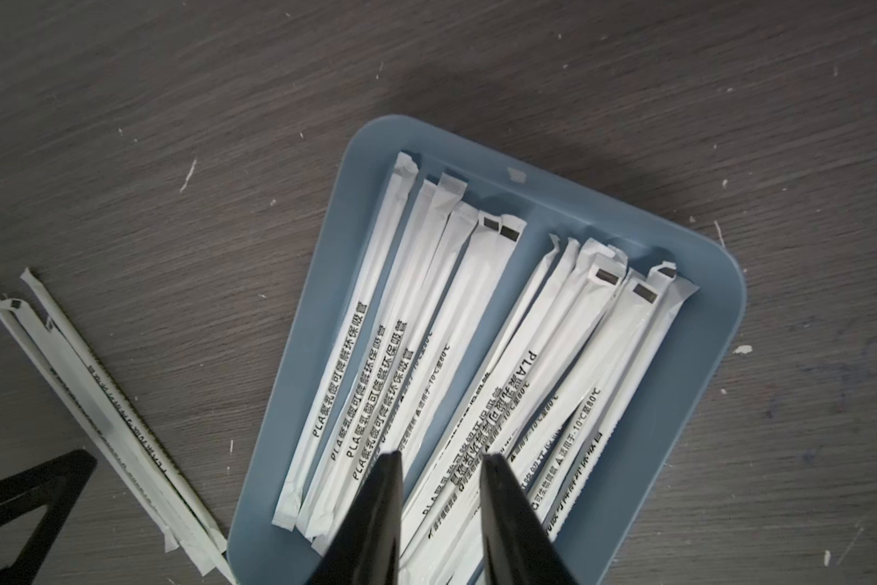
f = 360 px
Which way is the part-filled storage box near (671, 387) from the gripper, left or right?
Right
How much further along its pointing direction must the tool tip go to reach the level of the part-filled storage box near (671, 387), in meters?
0.071 meters
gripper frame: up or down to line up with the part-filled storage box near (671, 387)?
Down
